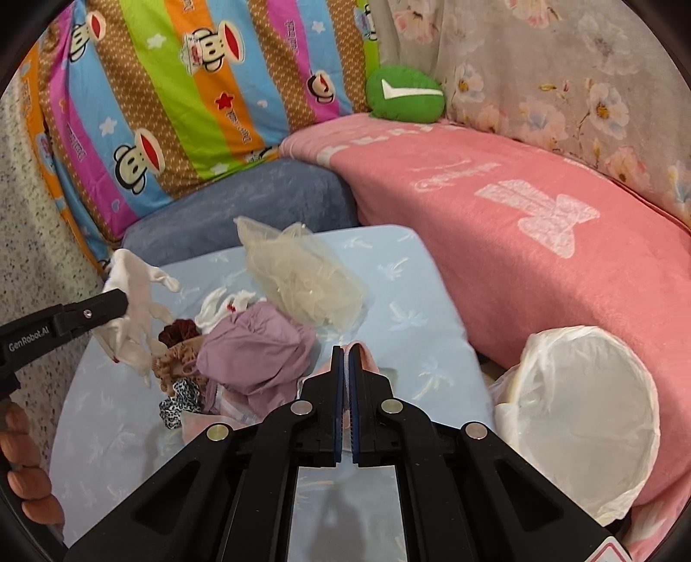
1. is the blue cushion at x=242, y=203 nearer to camera compared to the pink blanket at x=540, y=242
No.
2. Work out which of the green plush at x=404, y=93 and the spot at x=337, y=482 is closer to the camera.
The spot at x=337, y=482 is closer.
3. nearer the camera? the spot at x=516, y=262 or the spot at x=388, y=100
The spot at x=516, y=262, by the look of it.
4. What's the distance to the spot at x=249, y=352 from the camera position?
About 0.218 m from the camera.
5. Camera-to-spot at x=166, y=258 range?
0.541 m or so.
6. Relative to the camera, is the spot at x=336, y=490 nearer than the spot at x=471, y=209?
Yes.
7. Roughly how far is the green plush at x=404, y=93 from the pink blanket at x=540, y=242 in the actual scene?
Estimated: 0.966 m.
